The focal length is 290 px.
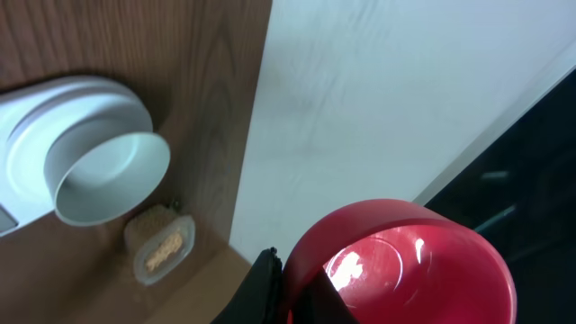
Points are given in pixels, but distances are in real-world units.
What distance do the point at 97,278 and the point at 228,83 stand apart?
17.27 inches

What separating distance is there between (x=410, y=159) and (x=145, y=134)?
37.8cm

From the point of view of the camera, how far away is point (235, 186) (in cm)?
81.3

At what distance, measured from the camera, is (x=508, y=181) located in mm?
396

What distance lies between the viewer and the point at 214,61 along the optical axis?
1.418ft

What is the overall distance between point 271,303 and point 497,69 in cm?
38.5

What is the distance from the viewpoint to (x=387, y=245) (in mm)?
120

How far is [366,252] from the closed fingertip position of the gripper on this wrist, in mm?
42

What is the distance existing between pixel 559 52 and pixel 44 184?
0.536 metres

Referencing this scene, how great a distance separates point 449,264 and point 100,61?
0.346 metres

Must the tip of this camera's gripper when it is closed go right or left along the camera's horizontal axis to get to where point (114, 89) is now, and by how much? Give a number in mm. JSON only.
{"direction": "left", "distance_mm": 179}

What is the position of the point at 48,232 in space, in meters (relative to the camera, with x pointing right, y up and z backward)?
(-0.318, -0.092, -0.380)

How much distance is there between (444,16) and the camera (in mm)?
336

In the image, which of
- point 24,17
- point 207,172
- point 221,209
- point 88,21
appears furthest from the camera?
point 221,209

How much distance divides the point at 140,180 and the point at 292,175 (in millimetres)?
358

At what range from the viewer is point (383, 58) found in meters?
0.402

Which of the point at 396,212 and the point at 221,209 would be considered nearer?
the point at 396,212

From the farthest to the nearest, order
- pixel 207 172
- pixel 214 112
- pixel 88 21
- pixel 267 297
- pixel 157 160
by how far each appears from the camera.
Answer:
1. pixel 207 172
2. pixel 214 112
3. pixel 157 160
4. pixel 88 21
5. pixel 267 297

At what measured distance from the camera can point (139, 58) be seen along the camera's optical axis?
32.8 centimetres

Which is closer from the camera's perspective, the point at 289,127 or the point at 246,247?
the point at 289,127

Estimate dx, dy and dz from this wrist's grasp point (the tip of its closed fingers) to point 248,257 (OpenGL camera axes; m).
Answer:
(-0.150, -0.314, -0.971)

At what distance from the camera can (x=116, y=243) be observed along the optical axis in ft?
1.715

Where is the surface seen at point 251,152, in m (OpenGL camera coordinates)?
(-0.093, 0.024, -0.706)

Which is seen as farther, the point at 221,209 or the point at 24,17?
the point at 221,209

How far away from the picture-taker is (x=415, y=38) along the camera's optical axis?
366 millimetres

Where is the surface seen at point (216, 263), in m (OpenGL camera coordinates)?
(-0.268, -0.365, -1.057)

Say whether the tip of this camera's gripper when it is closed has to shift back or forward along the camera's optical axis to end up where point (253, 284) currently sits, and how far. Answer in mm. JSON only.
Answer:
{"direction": "back", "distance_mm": 27}
